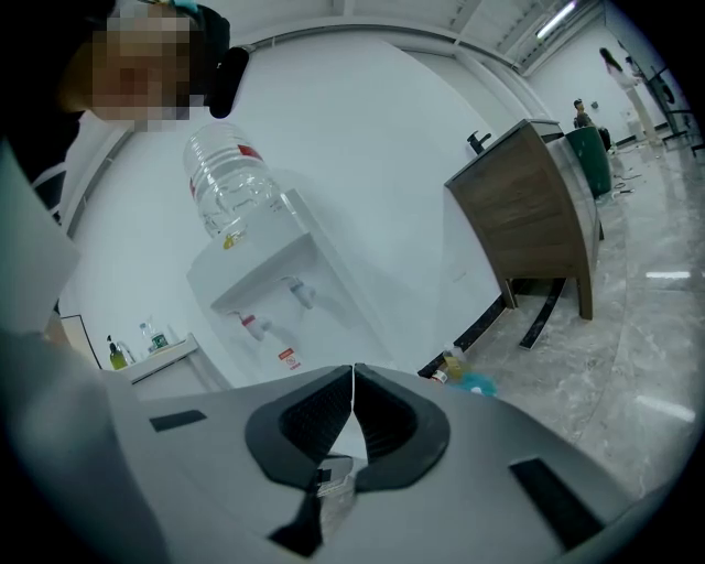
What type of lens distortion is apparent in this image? Strong fisheye distortion with dark corners.
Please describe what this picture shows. A fisheye view from above a gripper shows a white water dispenser with a large clear bottle against a white wall, a brown wood-look piece of furniture to its right, and people in the background of a room with a shiny tiled floor.
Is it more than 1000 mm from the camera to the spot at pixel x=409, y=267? no
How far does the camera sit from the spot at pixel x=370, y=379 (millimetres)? From the viewpoint of this photo, the spot at pixel x=370, y=379 is 81 mm away.
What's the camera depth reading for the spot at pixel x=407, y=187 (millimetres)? From the viewpoint of this photo, the spot at pixel x=407, y=187 is 650 mm away.
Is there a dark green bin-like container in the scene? Yes, there is.
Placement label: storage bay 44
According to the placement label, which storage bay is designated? Storage bay 44.
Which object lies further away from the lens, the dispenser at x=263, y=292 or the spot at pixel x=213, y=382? Between the dispenser at x=263, y=292 and the spot at pixel x=213, y=382, the more distant from the lens is the spot at pixel x=213, y=382.
